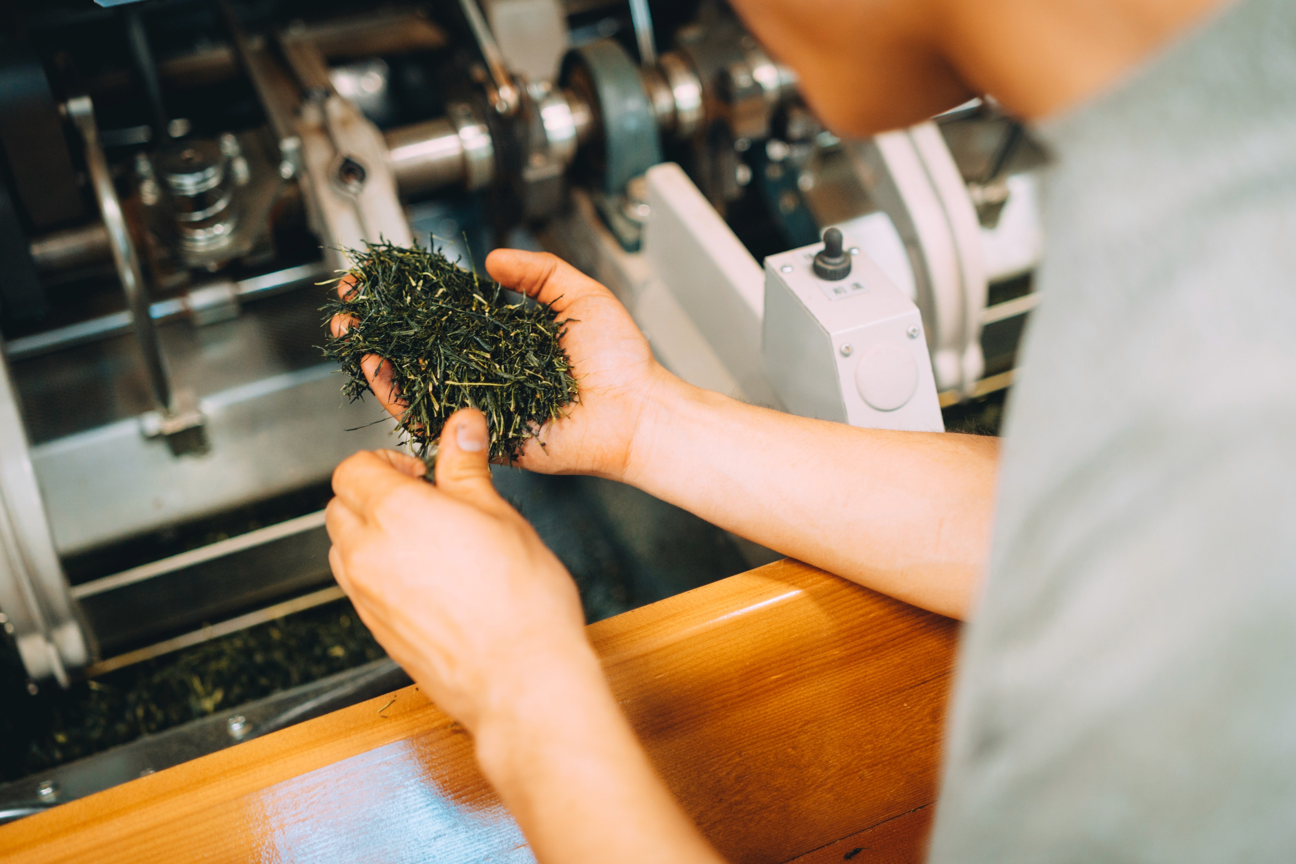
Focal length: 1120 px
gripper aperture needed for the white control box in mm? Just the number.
107
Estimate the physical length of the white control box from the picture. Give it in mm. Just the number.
160
